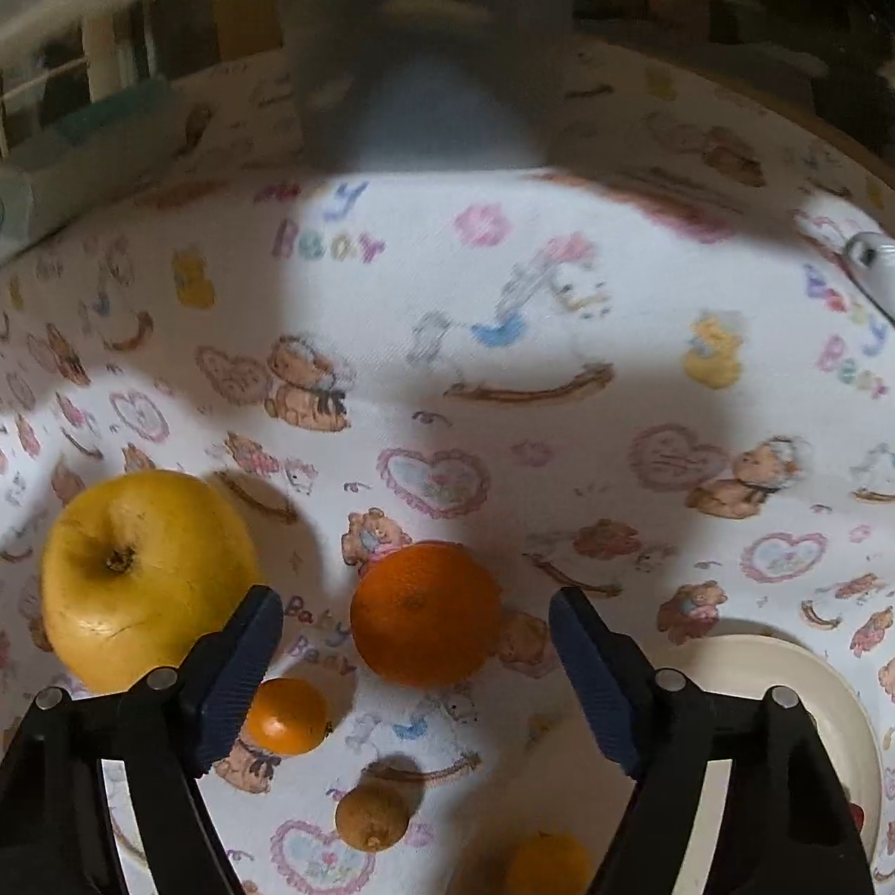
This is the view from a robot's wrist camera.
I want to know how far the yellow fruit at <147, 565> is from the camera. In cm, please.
Looks like 10.5 cm.
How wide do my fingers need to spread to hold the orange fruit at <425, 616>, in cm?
Just about 4.9 cm.
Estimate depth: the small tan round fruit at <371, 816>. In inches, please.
Close to 3.9 in.
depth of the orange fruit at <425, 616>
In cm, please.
The depth is 12.7 cm.
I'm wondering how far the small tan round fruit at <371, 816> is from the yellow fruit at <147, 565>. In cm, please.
Estimated: 10.0 cm.
